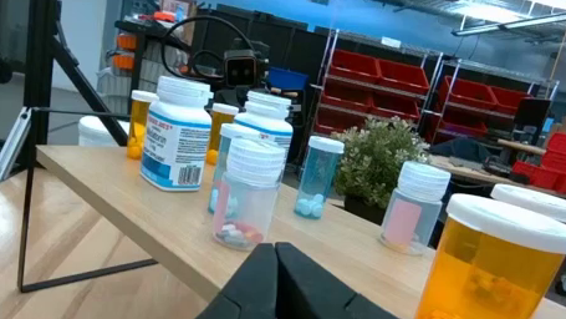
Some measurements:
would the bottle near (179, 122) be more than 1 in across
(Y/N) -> Y
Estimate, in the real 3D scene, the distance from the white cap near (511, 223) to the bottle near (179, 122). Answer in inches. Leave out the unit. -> 8.3
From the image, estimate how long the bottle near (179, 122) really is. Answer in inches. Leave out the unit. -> 3.2
